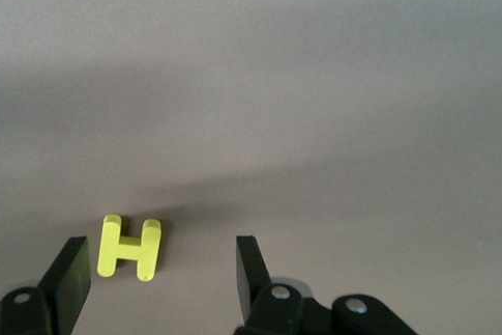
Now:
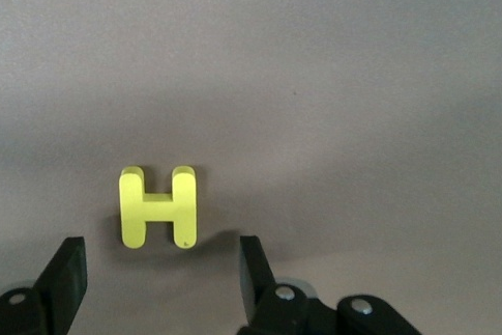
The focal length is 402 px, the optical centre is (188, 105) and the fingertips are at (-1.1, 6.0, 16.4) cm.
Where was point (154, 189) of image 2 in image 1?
[128, 232]
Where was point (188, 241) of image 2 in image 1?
[148, 275]
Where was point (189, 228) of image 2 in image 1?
[150, 266]
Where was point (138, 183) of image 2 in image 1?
[116, 229]
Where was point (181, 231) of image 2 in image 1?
[143, 268]
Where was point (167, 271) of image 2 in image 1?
[128, 300]
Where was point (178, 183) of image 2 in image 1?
[147, 233]
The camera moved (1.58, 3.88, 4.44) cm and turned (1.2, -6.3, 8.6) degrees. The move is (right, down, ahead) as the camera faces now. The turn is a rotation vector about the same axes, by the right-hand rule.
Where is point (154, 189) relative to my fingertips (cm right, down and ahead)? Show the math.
Match in image 1: (128, 232)
Lens distortion: small
Corrected for the turn = (128, 232) rotated by (-1.2, 6.3, -8.6) degrees = (192, 245)
Shift in y = 245 − 189 = 56 px
Pixels from centre = 245 − 105 = 140 px
Depth = (focal length × move down − pixels from centre × move ahead) ÷ shift = (402 × 3.88 − 140 × 4.44) ÷ 56 = (1559.76 − 621.6) ÷ 56 = 938.16 ÷ 56 = 16.8 cm
Right of the camera = (x − centre x) × depth ÷ focal length = (154 − 188) × 16.8 ÷ 402 = -1.4 cm
Down from the camera = (y − centre y) × depth ÷ focal length = (189 − 105) × 16.8 ÷ 402 = 3.5 cm
Offset = (right, down, depth) − fingertips = (-1.4, 3.5, 16.8) − (-1.1, 6.0, 16.4) = (-0.3, -2.5, 0.4) cm
Between the fingers? no
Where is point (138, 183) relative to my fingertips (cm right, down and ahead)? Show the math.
Match in image 1: (116, 229)
Lens distortion: small
Corrected for the turn = (116, 229) rotated by (-1.2, 6.3, -8.6) degrees = (180, 243)
Shift in y = 243 − 183 = 60 px
Pixels from centre = 243 − 105 = 138 px
Depth = (focal length × move down − pixels from centre × move ahead) ÷ shift = (402 × 3.88 − 138 × 4.44) ÷ 60 = (1559.76 − 612.72) ÷ 60 = 947.04 ÷ 60 = 15.8 cm
Right of the camera = (x − centre x) × depth ÷ focal length = (138 − 188) × 15.8 ÷ 402 = -2.0 cm
Down from the camera = (y − centre y) × depth ÷ focal length = (183 − 105) × 15.8 ÷ 402 = 3.1 cm
Offset = (right, down, depth) − fingertips = (-2.0, 3.1, 15.8) − (-1.1, 6.0, 16.4) = (-0.9, -2.9, -0.6) cm
Between the fingers? no
